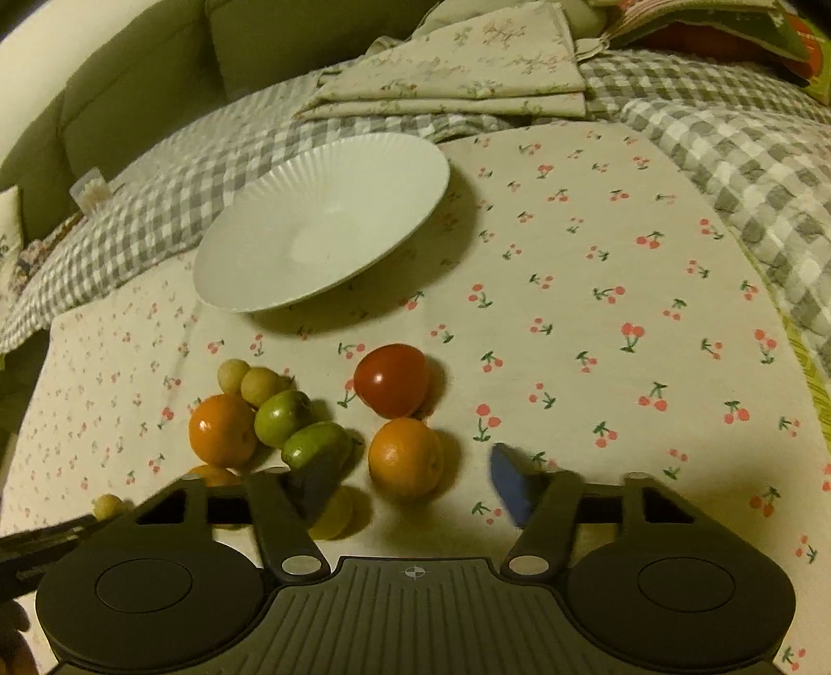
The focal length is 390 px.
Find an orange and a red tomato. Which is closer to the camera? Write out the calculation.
Orange: pixel (405, 455), depth ≈ 15.2 cm
Red tomato: pixel (393, 376), depth ≈ 17.8 cm
Compare the depths: 15.2 < 17.8
Closer: orange
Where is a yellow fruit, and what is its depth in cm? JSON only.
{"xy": [336, 516], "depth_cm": 15.7}
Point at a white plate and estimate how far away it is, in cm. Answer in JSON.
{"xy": [333, 209], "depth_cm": 31.3}
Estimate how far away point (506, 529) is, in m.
0.15
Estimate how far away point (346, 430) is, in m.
0.20
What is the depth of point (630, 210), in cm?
20.8
